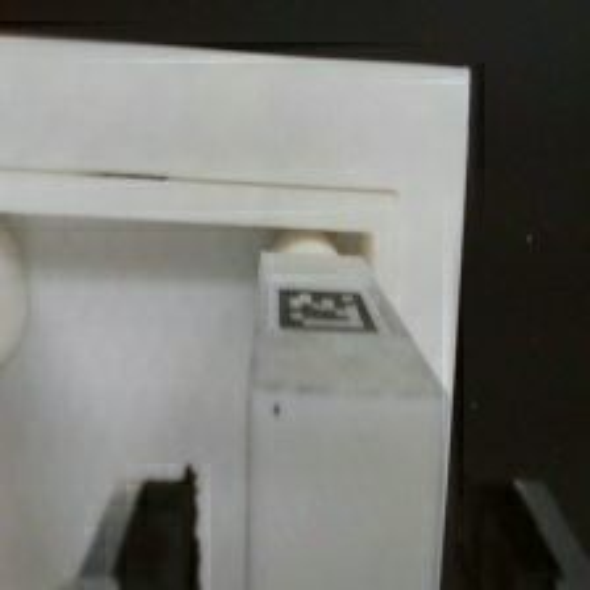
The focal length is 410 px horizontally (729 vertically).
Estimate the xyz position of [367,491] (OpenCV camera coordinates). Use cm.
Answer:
(1.2, 1.9, 7.0)

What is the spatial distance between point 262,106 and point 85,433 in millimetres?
99

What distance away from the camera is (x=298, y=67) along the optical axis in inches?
4.68

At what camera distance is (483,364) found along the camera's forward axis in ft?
0.537

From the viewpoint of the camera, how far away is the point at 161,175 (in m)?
0.122

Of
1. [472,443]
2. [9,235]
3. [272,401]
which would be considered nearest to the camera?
[272,401]

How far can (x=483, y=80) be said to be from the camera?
5.95 inches

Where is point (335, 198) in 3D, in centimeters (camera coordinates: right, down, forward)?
(1.1, -1.6, 12.5)

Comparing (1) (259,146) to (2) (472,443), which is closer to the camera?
(1) (259,146)

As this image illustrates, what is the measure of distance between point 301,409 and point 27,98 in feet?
0.328

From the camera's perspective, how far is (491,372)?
0.164 meters

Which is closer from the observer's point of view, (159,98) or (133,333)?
(159,98)

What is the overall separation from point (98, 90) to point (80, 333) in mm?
59

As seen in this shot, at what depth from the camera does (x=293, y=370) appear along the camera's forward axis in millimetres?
72

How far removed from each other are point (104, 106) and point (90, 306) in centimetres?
5.1

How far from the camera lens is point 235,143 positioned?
12.1cm

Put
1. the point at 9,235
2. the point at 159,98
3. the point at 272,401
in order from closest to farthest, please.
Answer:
1. the point at 272,401
2. the point at 159,98
3. the point at 9,235

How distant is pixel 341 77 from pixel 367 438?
0.070 m

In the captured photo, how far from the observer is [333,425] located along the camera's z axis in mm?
69

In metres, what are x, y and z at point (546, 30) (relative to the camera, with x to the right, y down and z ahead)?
(0.089, -0.053, 0.150)

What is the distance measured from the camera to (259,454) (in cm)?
6.8

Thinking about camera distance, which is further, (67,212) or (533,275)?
(533,275)
